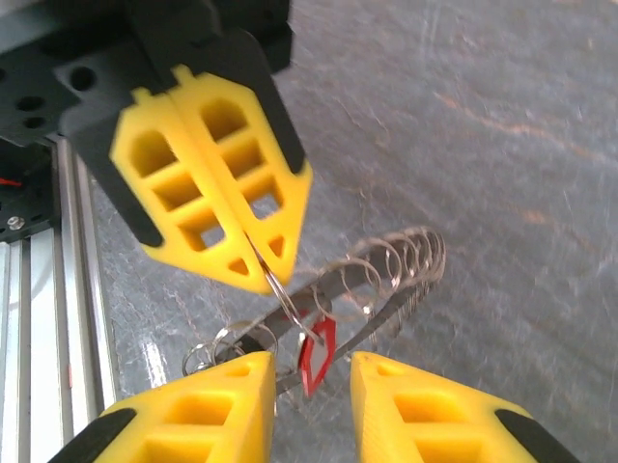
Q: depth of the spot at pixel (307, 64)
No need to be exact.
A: It's roughly 49 cm from the lens.
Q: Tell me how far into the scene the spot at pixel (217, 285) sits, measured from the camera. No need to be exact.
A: About 31 cm.
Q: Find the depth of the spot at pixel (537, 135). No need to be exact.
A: The camera is 38 cm from the spot at pixel (537, 135).
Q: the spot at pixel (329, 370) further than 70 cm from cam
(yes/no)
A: No
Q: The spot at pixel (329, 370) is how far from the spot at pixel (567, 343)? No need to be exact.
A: approx 17 cm
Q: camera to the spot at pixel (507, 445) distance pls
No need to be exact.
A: The depth is 5 cm.
